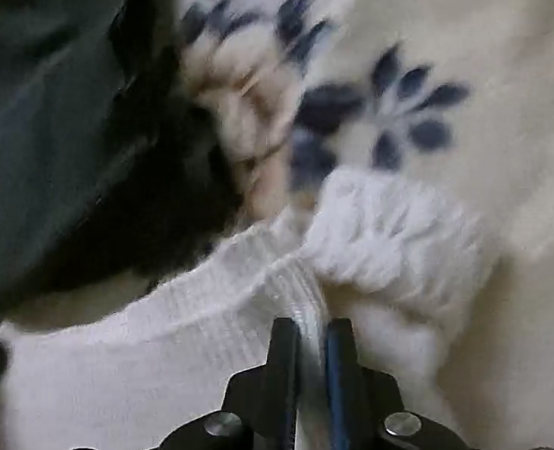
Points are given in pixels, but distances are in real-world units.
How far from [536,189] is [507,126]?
2.6 centimetres

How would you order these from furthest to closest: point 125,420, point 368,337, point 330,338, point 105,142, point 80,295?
point 80,295, point 105,142, point 125,420, point 368,337, point 330,338

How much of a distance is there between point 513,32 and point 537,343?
12.2 cm

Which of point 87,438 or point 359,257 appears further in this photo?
point 87,438

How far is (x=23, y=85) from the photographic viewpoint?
279 millimetres

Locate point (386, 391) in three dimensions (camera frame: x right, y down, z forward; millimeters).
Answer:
(22, 35, 91)

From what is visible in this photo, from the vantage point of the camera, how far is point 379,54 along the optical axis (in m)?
0.184

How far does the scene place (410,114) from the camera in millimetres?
175

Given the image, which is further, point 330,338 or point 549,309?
point 549,309

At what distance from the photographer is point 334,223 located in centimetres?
15.3

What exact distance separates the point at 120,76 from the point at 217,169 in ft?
0.220

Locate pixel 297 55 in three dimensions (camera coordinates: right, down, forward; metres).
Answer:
(0.009, -0.077, 0.202)

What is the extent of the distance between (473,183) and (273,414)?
4.62 inches

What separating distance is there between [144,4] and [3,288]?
0.594 feet

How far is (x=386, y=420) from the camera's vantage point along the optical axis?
0.262 feet

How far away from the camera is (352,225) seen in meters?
0.149

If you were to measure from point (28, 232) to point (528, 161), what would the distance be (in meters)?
0.246

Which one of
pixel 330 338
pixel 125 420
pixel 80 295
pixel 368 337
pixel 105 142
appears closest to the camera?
pixel 330 338

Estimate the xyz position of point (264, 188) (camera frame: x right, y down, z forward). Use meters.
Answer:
(-0.005, -0.016, 0.202)

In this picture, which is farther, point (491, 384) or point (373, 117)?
point (373, 117)

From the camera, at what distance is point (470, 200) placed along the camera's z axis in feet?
0.526

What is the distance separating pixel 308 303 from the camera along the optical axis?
136mm

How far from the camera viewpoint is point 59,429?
0.655 feet
